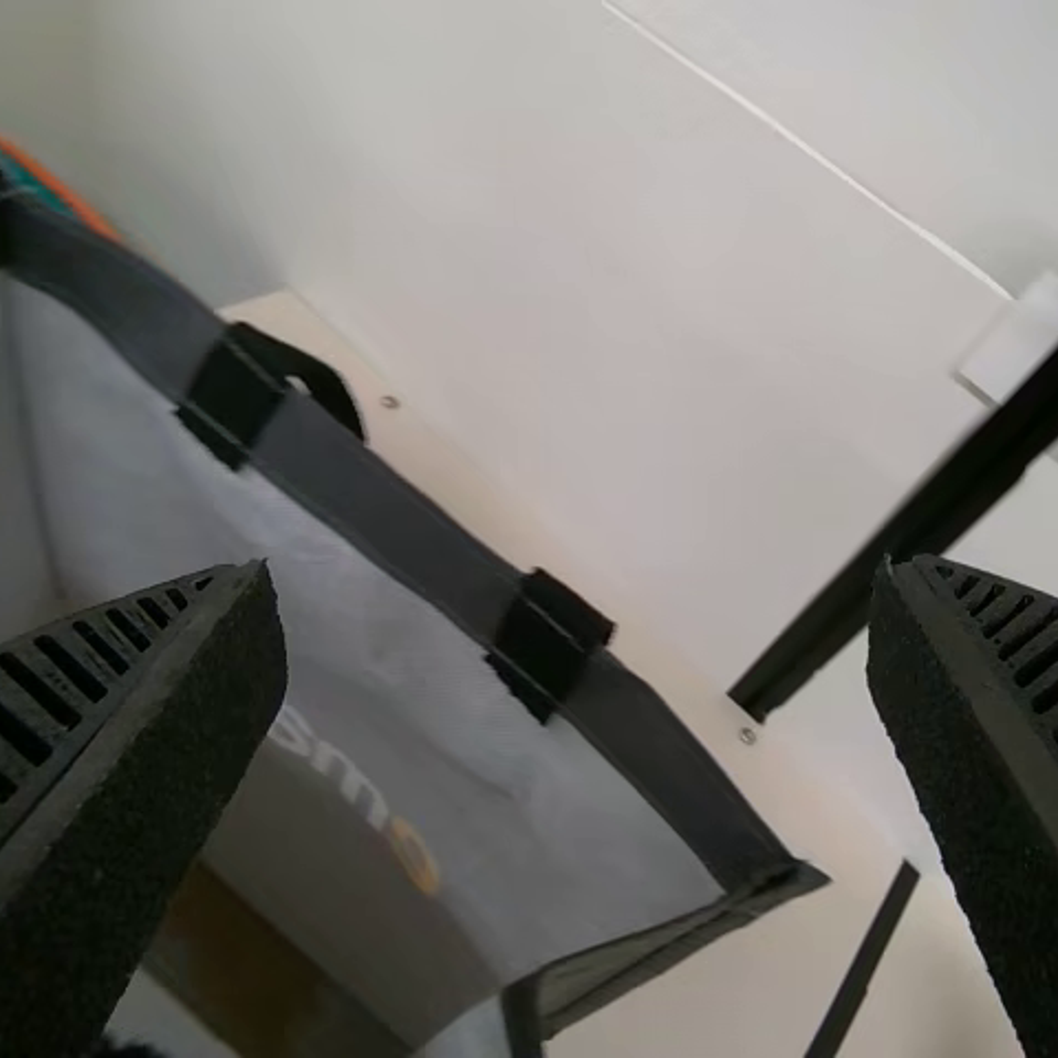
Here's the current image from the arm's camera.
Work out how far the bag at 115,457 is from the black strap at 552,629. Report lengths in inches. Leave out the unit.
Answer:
6.2
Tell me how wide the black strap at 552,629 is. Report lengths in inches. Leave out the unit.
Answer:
1.0
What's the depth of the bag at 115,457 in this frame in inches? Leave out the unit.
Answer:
10.7
